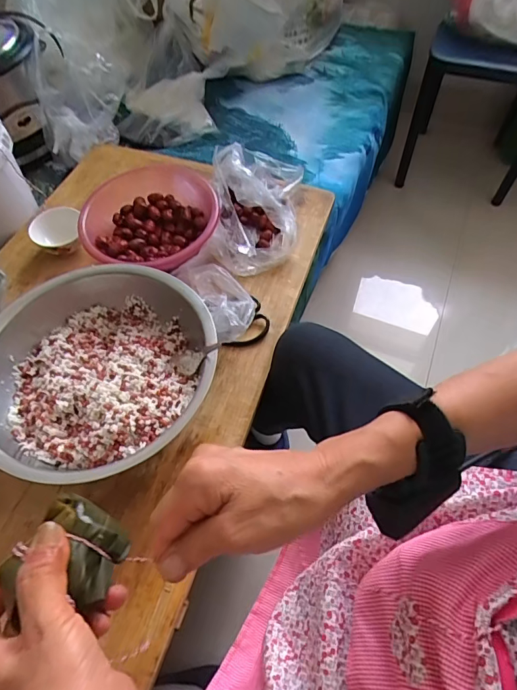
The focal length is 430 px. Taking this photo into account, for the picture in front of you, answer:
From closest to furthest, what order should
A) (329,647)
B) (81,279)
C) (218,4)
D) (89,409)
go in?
(329,647), (89,409), (81,279), (218,4)

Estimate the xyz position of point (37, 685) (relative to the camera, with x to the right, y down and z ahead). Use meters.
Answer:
(-0.110, 0.169, 0.213)

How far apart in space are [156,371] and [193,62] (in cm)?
83.3

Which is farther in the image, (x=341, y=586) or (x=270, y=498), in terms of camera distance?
(x=341, y=586)

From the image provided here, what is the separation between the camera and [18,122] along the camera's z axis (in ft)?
2.726

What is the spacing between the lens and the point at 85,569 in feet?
0.907

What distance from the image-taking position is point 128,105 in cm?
102.5

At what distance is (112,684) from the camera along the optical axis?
0.747 feet

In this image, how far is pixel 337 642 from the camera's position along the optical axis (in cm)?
36.7

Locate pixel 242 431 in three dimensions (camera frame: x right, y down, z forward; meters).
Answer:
(-0.022, 0.119, 0.590)

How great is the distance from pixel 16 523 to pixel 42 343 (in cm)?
24.6

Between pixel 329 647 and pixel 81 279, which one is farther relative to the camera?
pixel 81 279

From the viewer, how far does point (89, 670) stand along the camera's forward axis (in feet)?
0.733

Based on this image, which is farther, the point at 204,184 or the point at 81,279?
the point at 204,184

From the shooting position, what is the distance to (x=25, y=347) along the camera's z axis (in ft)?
2.105

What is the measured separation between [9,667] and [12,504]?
360mm

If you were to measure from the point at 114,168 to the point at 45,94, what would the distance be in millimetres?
192

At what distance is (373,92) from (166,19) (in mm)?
508

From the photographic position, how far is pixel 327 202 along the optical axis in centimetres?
83.3

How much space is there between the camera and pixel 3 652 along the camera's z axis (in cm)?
23.4

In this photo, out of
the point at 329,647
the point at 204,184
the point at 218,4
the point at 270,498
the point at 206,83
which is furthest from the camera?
the point at 206,83

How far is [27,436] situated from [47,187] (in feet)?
1.931

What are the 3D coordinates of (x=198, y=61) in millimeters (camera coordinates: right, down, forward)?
(-143, -674, 1017)
